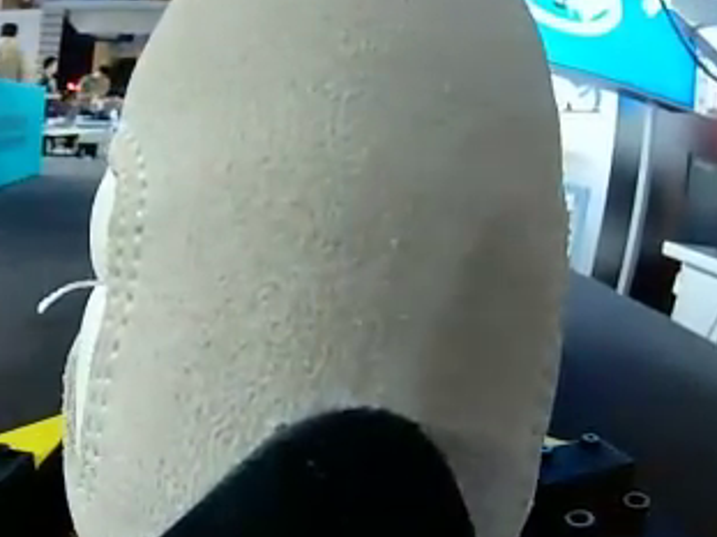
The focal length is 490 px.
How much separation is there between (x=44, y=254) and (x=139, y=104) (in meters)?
0.299

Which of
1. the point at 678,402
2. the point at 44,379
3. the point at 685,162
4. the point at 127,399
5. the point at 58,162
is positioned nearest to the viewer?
the point at 127,399

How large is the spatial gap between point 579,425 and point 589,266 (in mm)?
2043

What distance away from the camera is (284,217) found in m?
0.053

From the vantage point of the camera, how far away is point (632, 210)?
5.982 ft

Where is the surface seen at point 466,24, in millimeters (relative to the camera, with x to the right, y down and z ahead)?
(14, -30, 54)

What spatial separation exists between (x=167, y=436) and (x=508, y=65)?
62 mm

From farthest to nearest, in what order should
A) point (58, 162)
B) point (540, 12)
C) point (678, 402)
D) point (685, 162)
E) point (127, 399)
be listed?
point (685, 162) → point (540, 12) → point (58, 162) → point (678, 402) → point (127, 399)

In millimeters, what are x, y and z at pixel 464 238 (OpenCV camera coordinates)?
(13, -3, 57)

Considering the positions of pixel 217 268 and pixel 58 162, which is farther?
pixel 58 162

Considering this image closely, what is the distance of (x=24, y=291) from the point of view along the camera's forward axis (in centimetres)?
22.3

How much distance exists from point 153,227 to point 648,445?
0.209 m

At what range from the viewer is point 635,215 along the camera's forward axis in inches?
69.32

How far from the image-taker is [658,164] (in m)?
1.711

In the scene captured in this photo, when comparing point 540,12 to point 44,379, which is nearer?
point 44,379

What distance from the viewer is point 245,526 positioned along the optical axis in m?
0.047

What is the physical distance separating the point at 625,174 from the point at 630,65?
492 millimetres

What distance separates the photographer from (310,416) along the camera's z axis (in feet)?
0.175

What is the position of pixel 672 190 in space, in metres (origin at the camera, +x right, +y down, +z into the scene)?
(1.330, -0.290, 1.720)

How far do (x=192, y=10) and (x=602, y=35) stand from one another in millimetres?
1825

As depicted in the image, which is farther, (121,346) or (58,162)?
(58,162)

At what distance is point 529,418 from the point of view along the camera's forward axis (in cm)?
6.5

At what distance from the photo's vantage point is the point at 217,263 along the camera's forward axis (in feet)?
0.175
